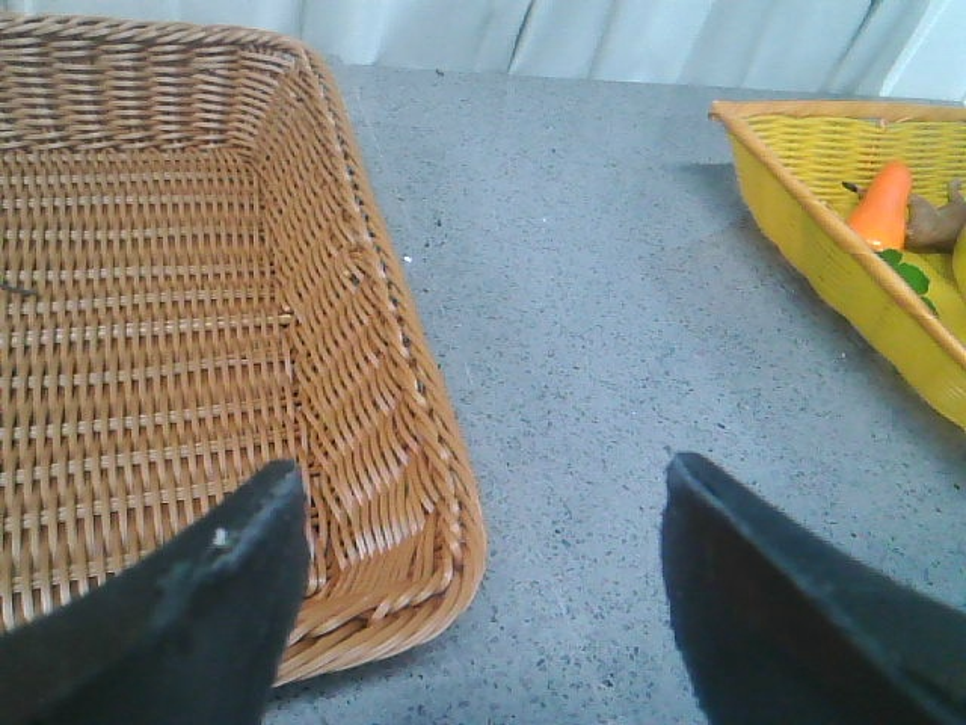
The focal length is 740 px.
- In a sideways sweep starting at the far left edge of the camera view, does the gripper line up with the carrot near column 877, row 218 before or after its current spot?
- After
- From the camera's point of view, which way should the gripper move to get away from the carrot, right or left?
- Left
